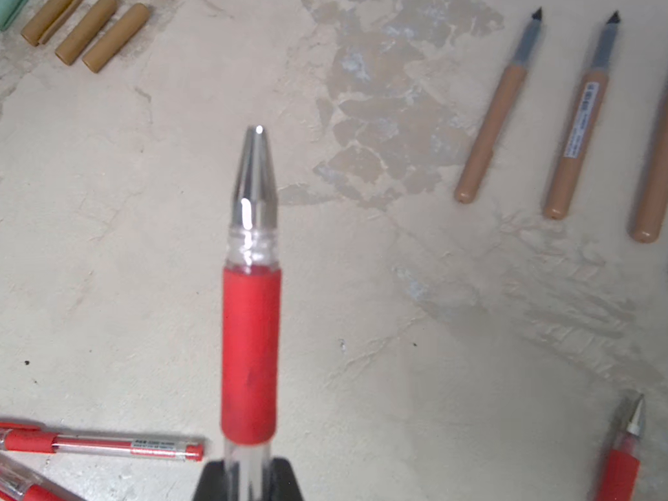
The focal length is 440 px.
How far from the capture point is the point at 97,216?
0.852ft

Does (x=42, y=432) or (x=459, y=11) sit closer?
(x=42, y=432)

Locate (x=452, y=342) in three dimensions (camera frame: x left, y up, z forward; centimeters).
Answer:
(-5.6, -4.4, 23.8)

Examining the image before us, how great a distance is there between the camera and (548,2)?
0.29 metres

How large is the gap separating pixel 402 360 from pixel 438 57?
0.566 ft

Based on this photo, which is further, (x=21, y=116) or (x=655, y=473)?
(x=21, y=116)

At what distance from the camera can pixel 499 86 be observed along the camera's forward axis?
0.27 m

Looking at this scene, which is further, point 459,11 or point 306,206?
point 459,11

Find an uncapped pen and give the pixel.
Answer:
[251, 350]

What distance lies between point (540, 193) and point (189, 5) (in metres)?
0.26

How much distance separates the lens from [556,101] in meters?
0.27

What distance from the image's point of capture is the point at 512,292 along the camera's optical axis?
245mm

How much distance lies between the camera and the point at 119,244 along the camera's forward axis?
255mm

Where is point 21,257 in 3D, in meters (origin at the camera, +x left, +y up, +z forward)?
(0.205, -0.005, 0.253)

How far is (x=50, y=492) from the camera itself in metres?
0.21

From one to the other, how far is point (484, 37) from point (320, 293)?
0.583 feet

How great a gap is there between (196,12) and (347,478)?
0.973 ft

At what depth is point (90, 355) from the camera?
0.24m
